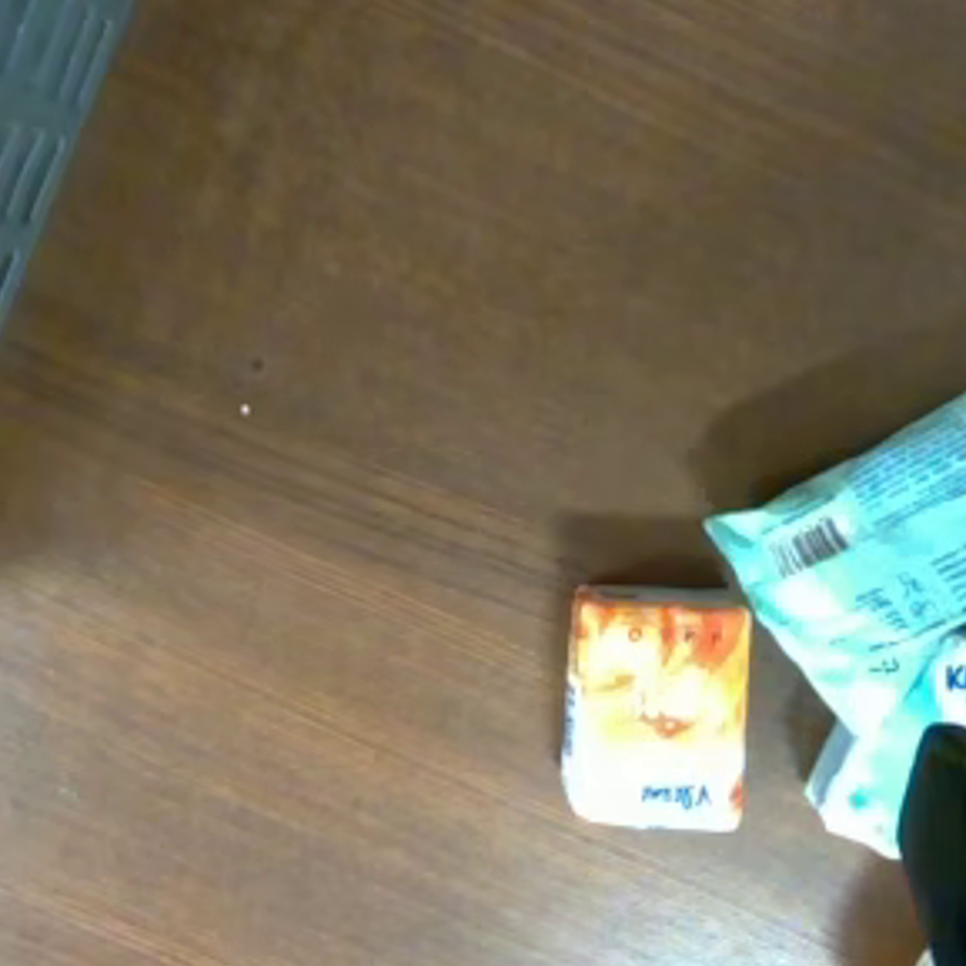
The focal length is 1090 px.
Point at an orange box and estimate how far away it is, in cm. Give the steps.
Pixel: (660, 643)
Edges: (649, 827), (662, 590)
Apparent size = sqrt((662 - 649)^2 + (827 - 590)^2) = 237 px
Physical size ≈ 7.8 cm
Depth = focal length * physical size / apparent size = 1090 * 7.8 / 237 = 35.9 cm
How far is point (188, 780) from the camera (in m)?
0.39
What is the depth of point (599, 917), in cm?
38.0
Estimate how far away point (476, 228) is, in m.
0.36
